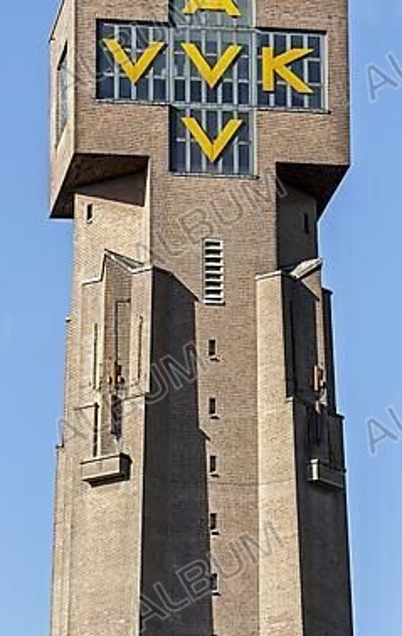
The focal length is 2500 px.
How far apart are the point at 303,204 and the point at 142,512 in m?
11.1

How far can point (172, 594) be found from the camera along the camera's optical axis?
64.7 m

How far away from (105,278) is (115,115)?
4.59 meters

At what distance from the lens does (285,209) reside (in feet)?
229

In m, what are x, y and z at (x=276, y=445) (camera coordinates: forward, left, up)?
(66.55, -2.01, -3.37)

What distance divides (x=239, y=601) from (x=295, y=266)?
977 centimetres

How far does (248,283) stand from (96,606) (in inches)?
389

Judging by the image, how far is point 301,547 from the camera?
6518 cm

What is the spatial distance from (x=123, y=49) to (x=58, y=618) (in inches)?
623

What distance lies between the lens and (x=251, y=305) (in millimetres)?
67948

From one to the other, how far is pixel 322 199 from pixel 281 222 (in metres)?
2.44

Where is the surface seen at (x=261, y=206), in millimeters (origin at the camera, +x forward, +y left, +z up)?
(68811, -1665, 3074)

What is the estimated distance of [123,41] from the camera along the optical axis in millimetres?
69887

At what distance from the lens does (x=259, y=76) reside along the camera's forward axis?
230 ft

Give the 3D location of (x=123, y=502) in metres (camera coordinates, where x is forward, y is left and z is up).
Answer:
(65.29, 2.01, -4.79)

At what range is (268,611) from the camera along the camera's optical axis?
65099 millimetres

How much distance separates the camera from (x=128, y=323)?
67600 millimetres

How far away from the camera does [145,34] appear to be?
70004 millimetres
